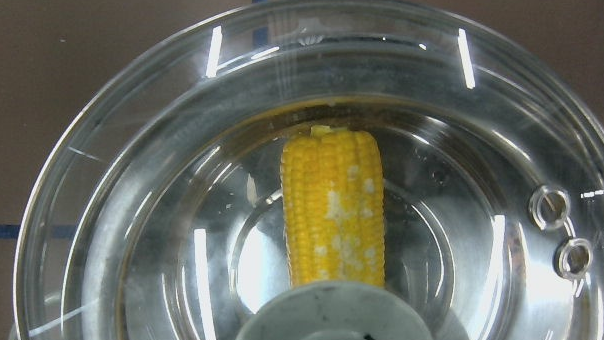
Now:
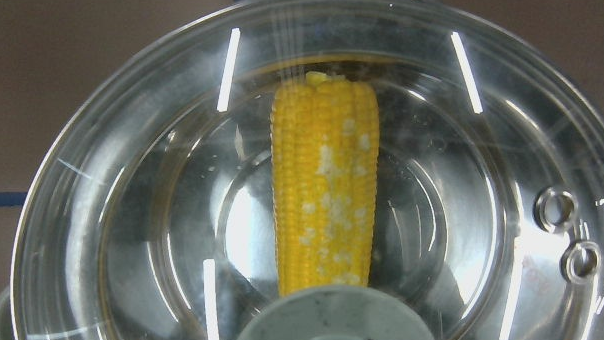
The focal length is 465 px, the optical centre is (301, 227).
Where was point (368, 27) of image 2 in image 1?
[366, 80]
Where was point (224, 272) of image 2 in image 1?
[239, 323]
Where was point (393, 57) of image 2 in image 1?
[390, 106]
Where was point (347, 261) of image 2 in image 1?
hidden
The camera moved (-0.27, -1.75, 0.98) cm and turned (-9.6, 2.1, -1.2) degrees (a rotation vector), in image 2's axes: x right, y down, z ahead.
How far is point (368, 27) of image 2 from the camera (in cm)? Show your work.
Same point in image 1: (366, 80)
Lens distortion: small
Without the rotation = (366, 80) rotated by (9.6, -2.1, 1.2) degrees = (357, -9)
Parallax in y = -9 - 27 = -36 px
Pixels from centre = -9 - 227 = -236 px
Depth = (focal length * move down - pixels from centre * move ahead) / parallax = (465 * (-1.75) - (-236) * 0.98) / (-36) = (-813.75 - (-231.28)) / (-36) = -582.47 / (-36) = 16.2 cm
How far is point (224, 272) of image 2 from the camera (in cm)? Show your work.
Same point in image 1: (239, 323)
Lens distortion: small
Without the rotation = (239, 323) rotated by (9.6, -2.1, 1.2) degrees = (222, 243)
Parallax in y = 243 - 272 = -29 px
Pixels from centre = 243 - 227 = 16 px
Depth = (focal length * move down - pixels from centre * move ahead) / parallax = (465 * (-1.75) - 16 * 0.98) / (-29) = (-813.75 - 15.68) / (-29) = -829.43 / (-29) = 28.6 cm
